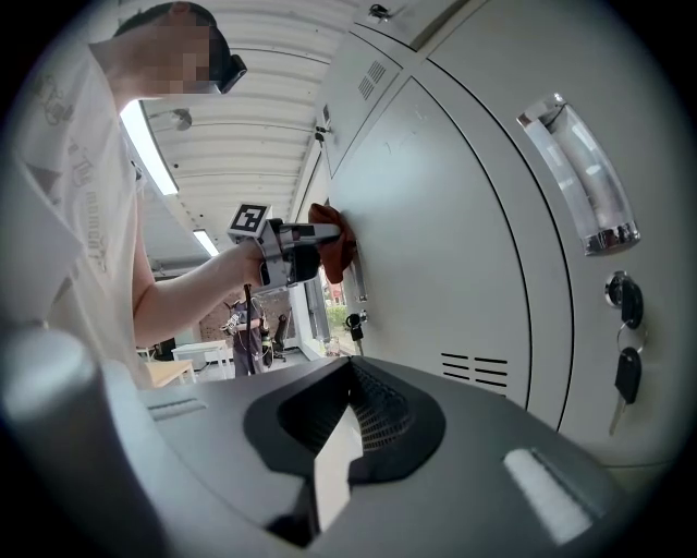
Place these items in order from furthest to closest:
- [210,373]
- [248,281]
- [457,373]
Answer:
[210,373] > [248,281] > [457,373]

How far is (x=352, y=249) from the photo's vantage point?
0.282 meters

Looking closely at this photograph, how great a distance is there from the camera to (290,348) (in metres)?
3.498

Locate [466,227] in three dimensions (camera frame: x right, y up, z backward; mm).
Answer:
(96, 40, -116)

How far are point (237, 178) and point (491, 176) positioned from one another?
2.514m

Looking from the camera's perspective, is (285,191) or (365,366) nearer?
(365,366)

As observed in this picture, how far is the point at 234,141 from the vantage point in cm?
121.7

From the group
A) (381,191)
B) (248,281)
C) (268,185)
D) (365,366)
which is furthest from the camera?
(268,185)

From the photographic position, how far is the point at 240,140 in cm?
122.9

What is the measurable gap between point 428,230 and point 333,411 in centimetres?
16.8

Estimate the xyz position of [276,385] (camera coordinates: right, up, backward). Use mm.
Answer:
(-34, -50, -64)

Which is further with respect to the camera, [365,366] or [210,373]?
[210,373]

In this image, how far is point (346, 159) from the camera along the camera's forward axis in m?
0.278

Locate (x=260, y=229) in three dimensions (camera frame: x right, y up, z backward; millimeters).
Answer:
(-138, 72, -233)

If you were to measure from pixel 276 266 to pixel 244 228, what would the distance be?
0.080m

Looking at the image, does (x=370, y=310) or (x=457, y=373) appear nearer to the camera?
(x=457, y=373)

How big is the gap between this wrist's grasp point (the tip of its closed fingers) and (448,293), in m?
0.109

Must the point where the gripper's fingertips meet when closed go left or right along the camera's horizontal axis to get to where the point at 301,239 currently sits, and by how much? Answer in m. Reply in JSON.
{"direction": "left", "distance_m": 0.074}

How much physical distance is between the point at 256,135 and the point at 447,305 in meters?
2.121

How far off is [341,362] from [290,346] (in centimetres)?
397.5

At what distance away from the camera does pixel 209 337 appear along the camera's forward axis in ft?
9.522

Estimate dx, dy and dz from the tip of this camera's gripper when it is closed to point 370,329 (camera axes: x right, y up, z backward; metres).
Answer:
(0.041, -0.035, -0.156)

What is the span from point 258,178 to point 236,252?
7.333ft

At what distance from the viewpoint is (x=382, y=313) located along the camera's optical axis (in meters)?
0.231

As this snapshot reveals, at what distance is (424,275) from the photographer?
0.530 feet

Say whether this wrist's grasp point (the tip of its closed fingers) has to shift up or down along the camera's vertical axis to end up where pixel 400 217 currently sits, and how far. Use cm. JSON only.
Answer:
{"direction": "up", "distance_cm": 12.1}

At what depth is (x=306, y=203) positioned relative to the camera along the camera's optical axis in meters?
2.322
